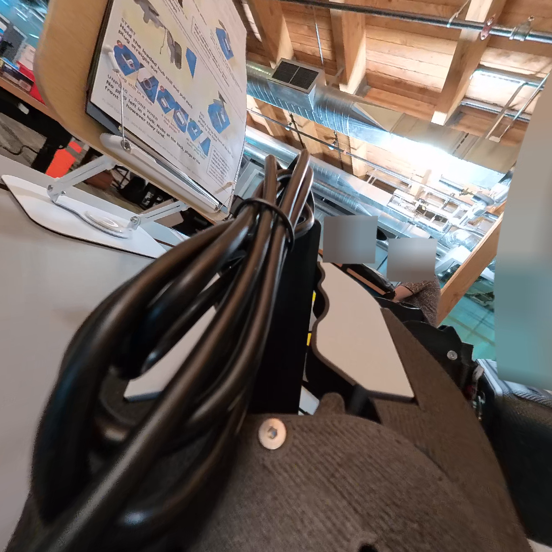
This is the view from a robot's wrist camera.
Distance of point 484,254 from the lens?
2493 millimetres.

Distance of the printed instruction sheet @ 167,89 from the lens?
320 millimetres.

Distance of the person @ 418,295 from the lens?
1748 millimetres.

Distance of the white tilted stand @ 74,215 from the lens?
363 millimetres.

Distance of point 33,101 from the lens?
1059 millimetres.

